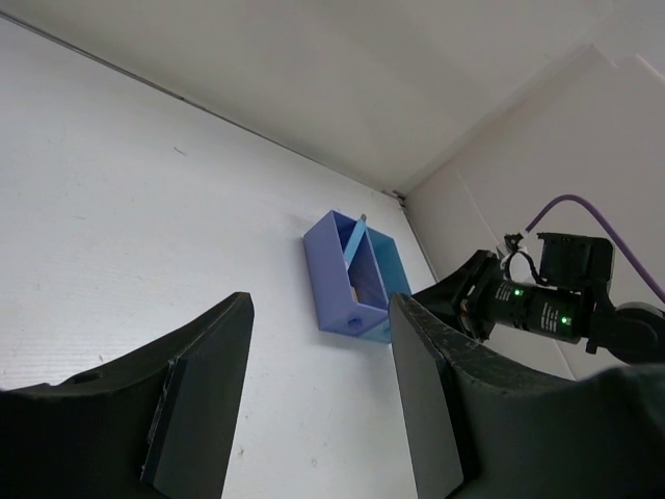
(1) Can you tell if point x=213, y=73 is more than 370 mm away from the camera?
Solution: Yes
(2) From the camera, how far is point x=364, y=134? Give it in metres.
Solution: 0.844 m
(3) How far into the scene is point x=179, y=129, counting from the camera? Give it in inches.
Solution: 23.0 in
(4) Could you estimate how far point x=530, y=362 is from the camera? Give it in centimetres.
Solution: 80.2 cm
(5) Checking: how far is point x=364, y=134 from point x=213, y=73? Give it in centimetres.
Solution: 32.7 cm
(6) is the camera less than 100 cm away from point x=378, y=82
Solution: Yes
